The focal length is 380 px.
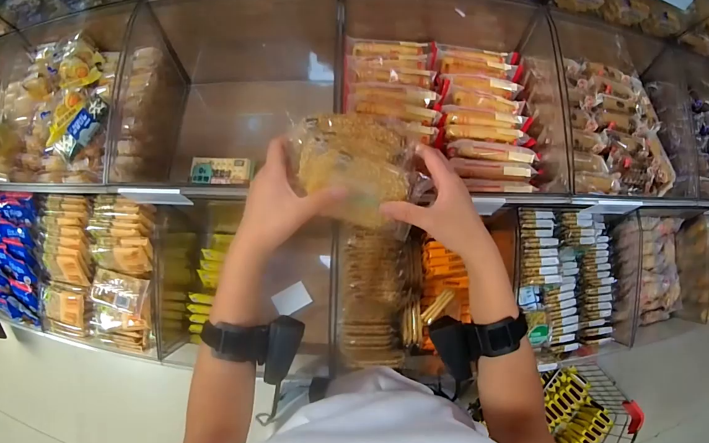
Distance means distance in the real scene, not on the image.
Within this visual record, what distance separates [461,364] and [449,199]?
7.08 inches

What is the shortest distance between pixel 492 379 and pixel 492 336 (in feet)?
0.166

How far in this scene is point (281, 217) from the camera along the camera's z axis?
1.152 feet

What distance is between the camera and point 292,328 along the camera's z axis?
1.208 ft

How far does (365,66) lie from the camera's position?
1.772ft

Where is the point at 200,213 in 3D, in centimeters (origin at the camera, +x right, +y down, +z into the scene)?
(-32.2, -1.4, 75.2)

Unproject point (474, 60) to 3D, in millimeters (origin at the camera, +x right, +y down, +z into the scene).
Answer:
(192, -252, 545)

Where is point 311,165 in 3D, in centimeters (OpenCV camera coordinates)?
(-4.1, -5.3, 35.6)

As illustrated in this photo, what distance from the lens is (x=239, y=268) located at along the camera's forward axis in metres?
0.345

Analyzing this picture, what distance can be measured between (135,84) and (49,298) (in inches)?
17.93

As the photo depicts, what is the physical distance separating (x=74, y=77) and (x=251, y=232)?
0.467 m

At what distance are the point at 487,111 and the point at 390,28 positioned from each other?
203 millimetres

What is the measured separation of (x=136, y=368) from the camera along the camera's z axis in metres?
1.312

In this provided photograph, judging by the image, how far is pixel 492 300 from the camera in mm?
355

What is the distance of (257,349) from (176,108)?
0.467 metres

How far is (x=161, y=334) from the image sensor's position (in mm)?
579

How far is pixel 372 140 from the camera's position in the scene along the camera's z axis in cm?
36.7

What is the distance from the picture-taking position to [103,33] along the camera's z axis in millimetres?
512
